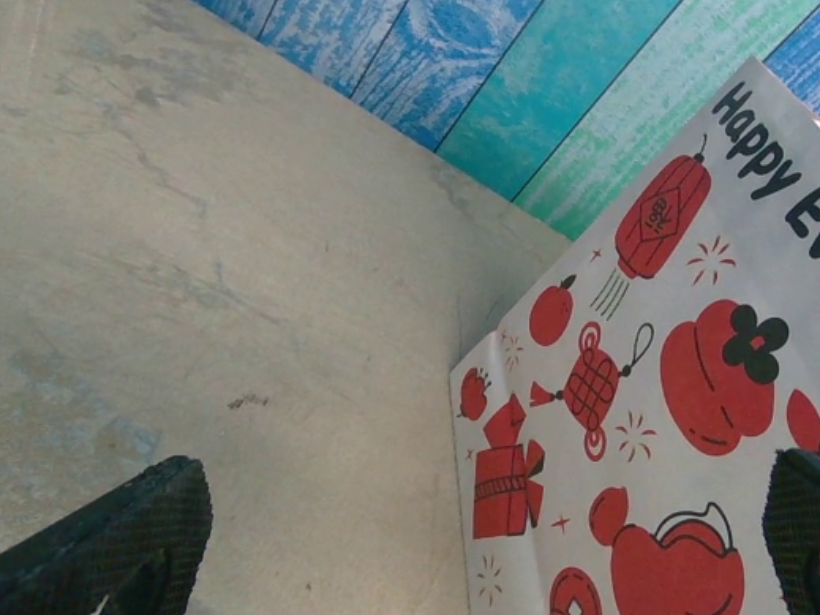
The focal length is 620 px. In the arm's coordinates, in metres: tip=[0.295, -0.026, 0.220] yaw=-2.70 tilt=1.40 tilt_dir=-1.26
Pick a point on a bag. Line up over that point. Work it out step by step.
Bag: pixel (749, 310)
Going straight down, the gripper lands: below the picture
Gap right in the picture ≈ 0.119 m
Gap up in the picture ≈ 0.114 m
Picture right, in the arm's axes = (cos(yaw), sin(yaw)) = (cos(-2.70), sin(-2.70)) = (-0.904, -0.427)
Picture up, in the arm's axes = (-sin(yaw), cos(yaw)) = (0.427, -0.904)
Move = gap right * picture right + gap up * picture up = 0.119 * (-0.904, -0.427) + 0.114 * (0.427, -0.904) = (-0.059, -0.154) m
New position = tip + move = (0.295, -0.026) + (-0.059, -0.154) = (0.236, -0.180) m
Length of the move = sqrt((-0.059)^2 + (-0.154)^2) = 0.165 m
Lined up before the move (within 0.02 m)? 0.165 >= 0.02, so no
